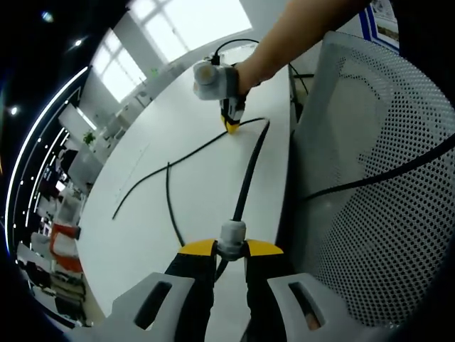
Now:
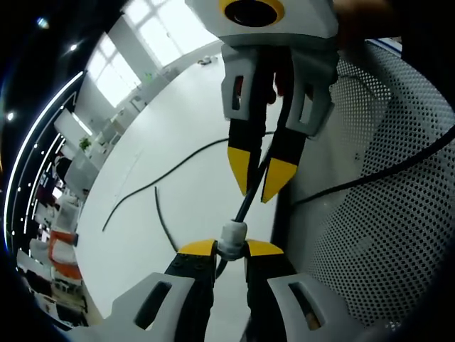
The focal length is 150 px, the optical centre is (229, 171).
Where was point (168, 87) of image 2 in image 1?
[174, 83]
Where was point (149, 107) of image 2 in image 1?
[154, 103]
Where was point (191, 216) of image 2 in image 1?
[196, 210]
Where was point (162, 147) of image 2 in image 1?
[167, 141]
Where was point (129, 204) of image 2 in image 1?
[133, 197]
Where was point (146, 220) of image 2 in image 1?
[150, 214]
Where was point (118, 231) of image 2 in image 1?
[121, 224]
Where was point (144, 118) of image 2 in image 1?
[149, 113]
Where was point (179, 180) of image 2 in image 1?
[184, 174]
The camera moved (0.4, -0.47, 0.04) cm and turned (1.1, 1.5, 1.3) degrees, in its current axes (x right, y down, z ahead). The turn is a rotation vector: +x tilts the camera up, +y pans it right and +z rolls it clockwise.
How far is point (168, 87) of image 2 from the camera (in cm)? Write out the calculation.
In image 1: (174, 83)
Lens distortion: too large to triangulate
Depth: about 115.6 cm
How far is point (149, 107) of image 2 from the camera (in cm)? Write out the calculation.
In image 1: (154, 103)
Lens distortion: too large to triangulate
Depth: about 101.7 cm
